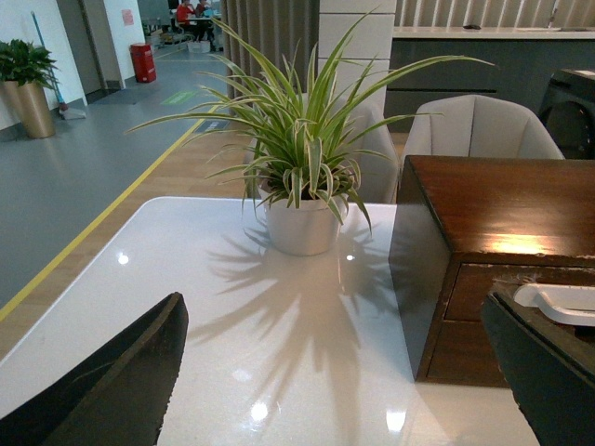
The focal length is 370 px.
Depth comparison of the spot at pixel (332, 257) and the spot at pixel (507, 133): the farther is the spot at pixel (507, 133).
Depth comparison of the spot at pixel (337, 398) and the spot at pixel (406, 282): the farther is the spot at pixel (406, 282).
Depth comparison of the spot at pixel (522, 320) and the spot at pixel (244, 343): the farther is the spot at pixel (244, 343).
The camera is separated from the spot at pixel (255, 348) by 52.3 centimeters.
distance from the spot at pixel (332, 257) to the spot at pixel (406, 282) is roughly 20.0 centimeters
